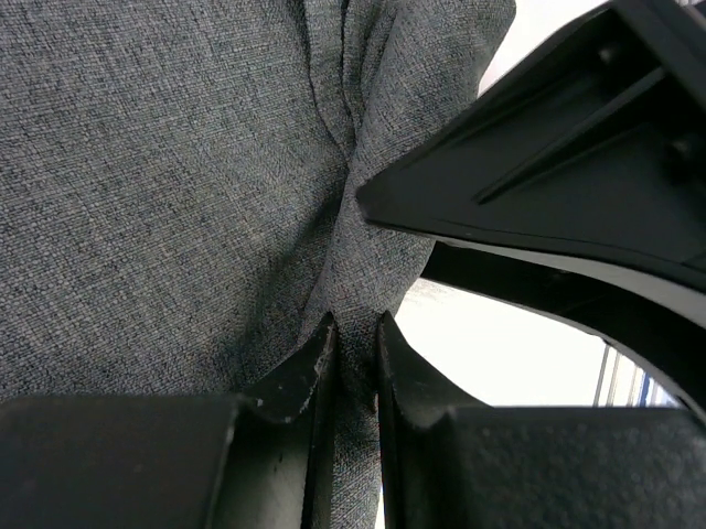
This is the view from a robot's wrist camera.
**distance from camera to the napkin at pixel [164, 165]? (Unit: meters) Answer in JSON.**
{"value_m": 0.132}

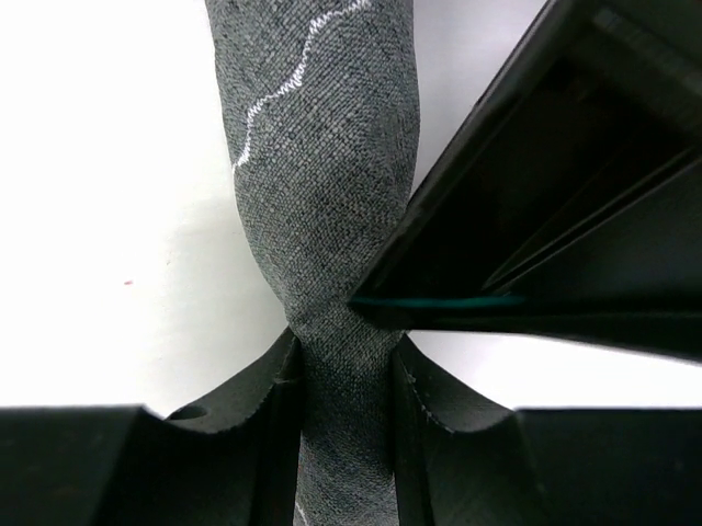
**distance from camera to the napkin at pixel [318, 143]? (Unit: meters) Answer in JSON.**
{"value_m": 0.098}

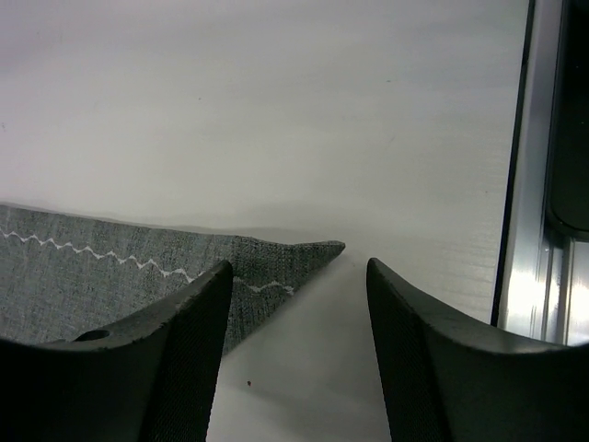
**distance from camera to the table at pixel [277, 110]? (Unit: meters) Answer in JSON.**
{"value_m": 0.199}

